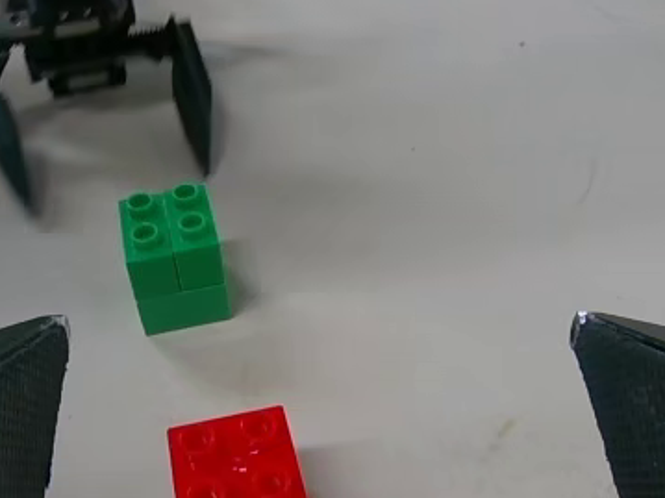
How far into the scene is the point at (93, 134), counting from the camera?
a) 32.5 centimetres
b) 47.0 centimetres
a
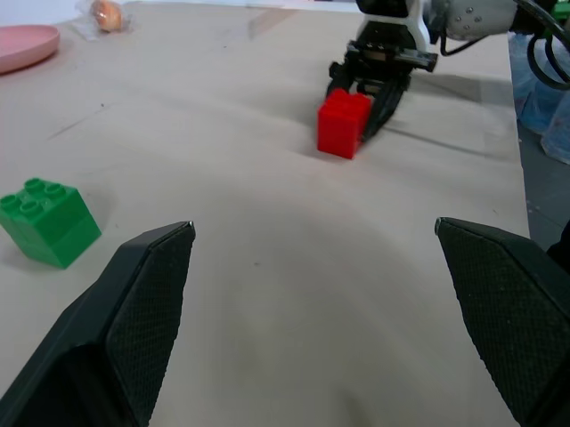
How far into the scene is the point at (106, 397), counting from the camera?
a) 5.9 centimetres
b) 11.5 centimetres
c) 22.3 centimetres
a
